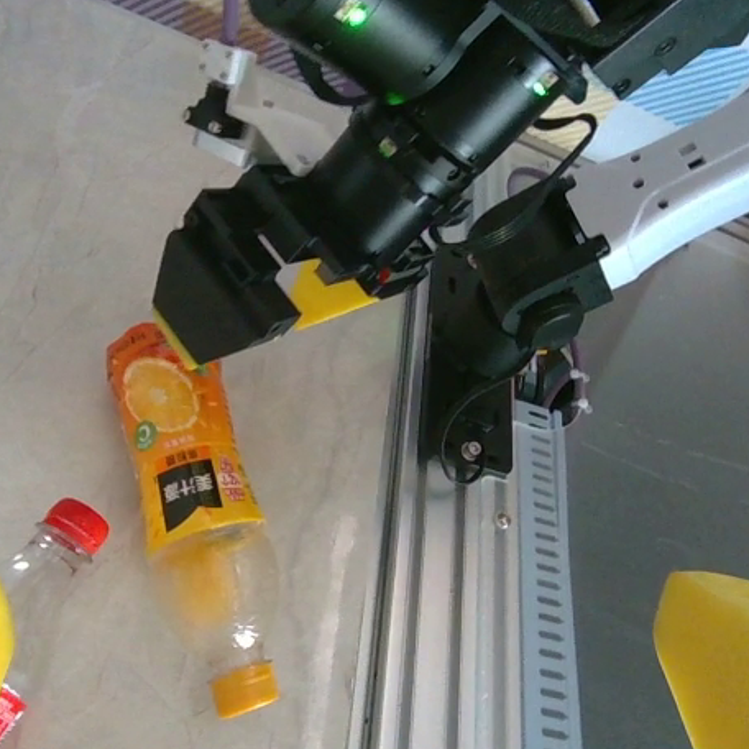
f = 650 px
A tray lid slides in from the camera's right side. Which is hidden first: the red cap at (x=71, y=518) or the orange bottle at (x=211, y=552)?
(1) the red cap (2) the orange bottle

(2) the orange bottle

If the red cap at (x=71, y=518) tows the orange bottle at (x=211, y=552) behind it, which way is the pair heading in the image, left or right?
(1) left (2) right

(1) left

